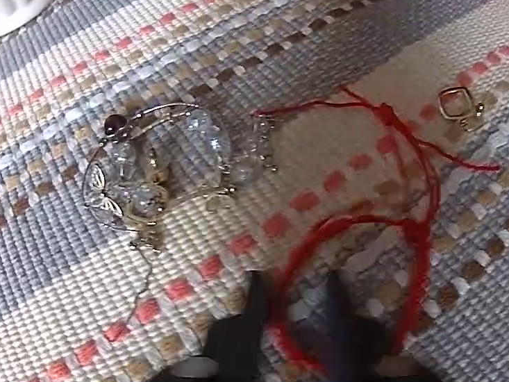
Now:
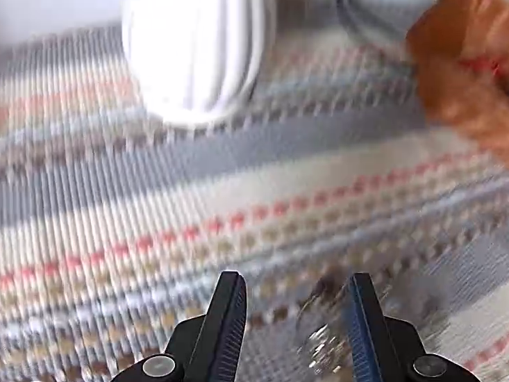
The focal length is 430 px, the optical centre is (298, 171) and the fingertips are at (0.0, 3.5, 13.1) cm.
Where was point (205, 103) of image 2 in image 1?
[2, 9]
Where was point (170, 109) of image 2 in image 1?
out of view
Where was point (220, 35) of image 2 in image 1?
out of view
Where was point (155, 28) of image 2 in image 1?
out of view
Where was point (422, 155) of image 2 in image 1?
out of view
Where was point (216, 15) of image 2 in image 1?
out of view
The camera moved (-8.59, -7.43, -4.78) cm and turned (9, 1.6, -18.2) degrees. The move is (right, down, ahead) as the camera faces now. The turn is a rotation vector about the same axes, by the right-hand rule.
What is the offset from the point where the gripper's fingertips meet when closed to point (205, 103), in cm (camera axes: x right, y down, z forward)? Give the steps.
In image 1: (2, 9)
Lens distortion: too large to triangulate
Estimated depth ≈ 24.6 cm
Right of the camera ≈ -5.5 cm
Down from the camera ≈ -4.0 cm
From the fingertips = (right, down, depth) − fingertips = (-5.5, -4.0, 24.6) − (0.0, 3.5, 13.1) = (-5.5, -7.5, 11.5) cm
Would closing now pinch that exact spot? no
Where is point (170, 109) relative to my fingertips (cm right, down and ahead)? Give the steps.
In image 1: out of view, so can't triangulate
Estimated depth ≈ 25.3 cm
Right of the camera ≈ -7.8 cm
Down from the camera ≈ -3.8 cm
From the fingertips = (right, down, depth) − fingertips = (-7.8, -3.8, 25.3) − (0.0, 3.5, 13.1) = (-7.8, -7.3, 12.2) cm
Would closing now pinch that exact spot? no
